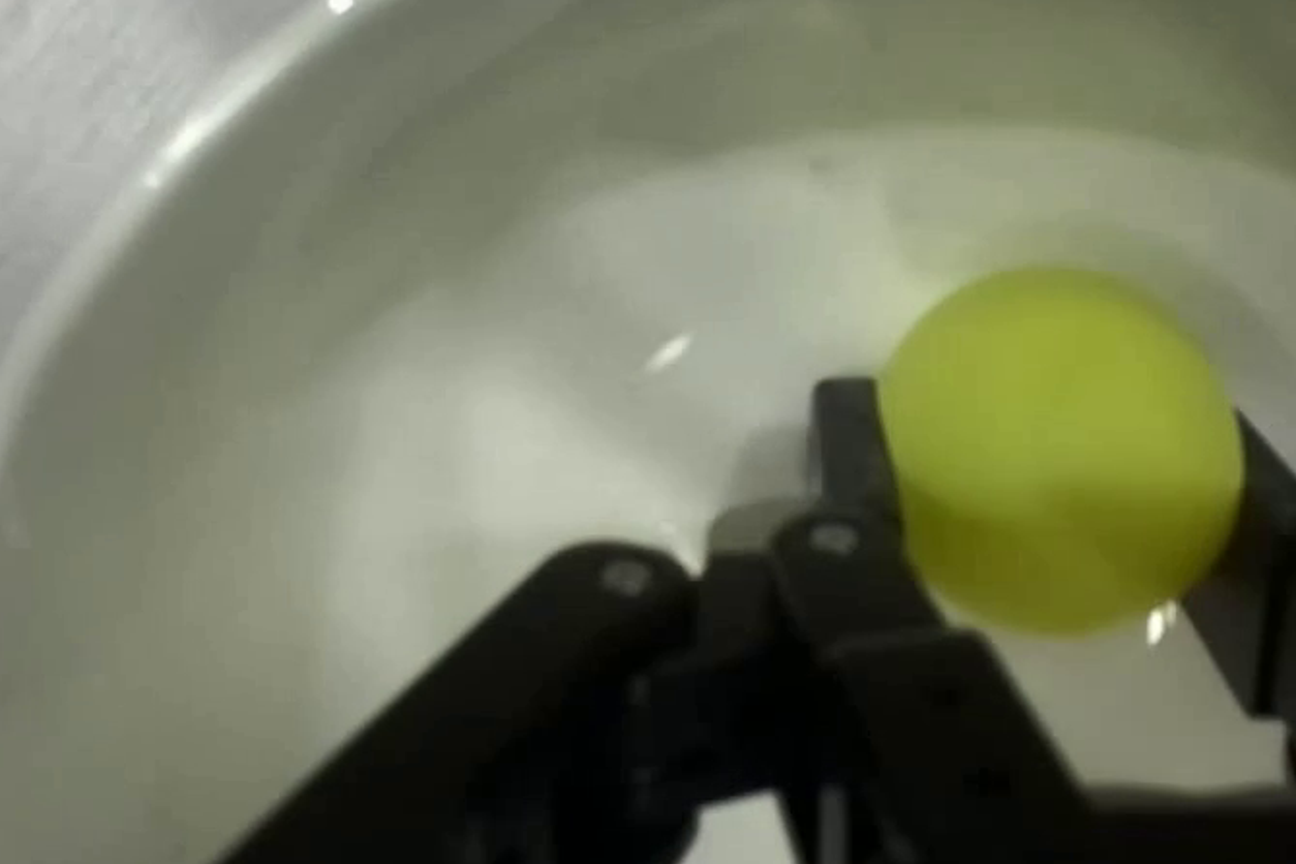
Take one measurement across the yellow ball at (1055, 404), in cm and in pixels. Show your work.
Real span ~ 4.0 cm
Opposite edges: (1025, 268), (1105, 627)
Apparent span = sqrt((1105 - 1025)**2 + (627 - 268)**2) = 368 px
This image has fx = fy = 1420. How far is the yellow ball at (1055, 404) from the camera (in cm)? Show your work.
Distance = focal length * real span / apparent span = 1420 * 4.0 / 368 = 15.4 cm
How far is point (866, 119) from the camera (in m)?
0.158
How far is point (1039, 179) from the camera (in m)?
0.165
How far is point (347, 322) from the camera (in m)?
0.146
